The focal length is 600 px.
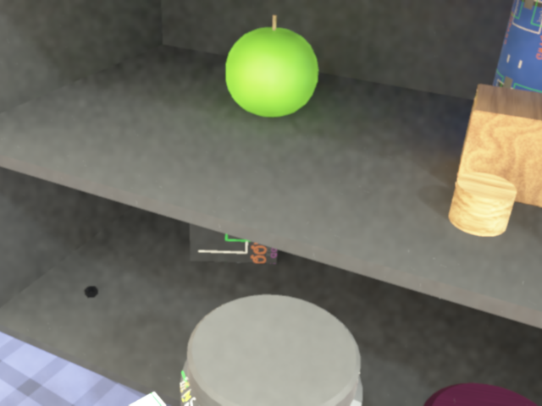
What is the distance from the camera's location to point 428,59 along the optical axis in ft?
1.64

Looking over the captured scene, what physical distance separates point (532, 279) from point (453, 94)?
0.25m

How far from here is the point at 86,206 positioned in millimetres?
550

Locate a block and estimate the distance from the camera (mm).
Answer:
(517,139), 336 mm

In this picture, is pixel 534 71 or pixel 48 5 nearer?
pixel 534 71

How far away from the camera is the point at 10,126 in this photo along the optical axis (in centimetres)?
40.9

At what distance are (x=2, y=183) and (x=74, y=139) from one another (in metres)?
0.09

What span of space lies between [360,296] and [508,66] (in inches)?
8.80

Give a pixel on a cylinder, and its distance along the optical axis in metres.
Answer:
(482, 204), 0.311 metres

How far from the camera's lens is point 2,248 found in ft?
1.52

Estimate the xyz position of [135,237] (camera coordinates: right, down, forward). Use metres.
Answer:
(-0.130, 0.033, 0.575)

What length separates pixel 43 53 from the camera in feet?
1.48

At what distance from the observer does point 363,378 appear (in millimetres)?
436

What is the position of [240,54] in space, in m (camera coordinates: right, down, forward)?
(-0.021, -0.103, 0.415)

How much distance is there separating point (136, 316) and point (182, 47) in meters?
0.27

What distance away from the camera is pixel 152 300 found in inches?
19.51

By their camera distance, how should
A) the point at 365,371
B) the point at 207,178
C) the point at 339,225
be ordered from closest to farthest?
the point at 339,225
the point at 207,178
the point at 365,371

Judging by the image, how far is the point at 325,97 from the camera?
1.603ft
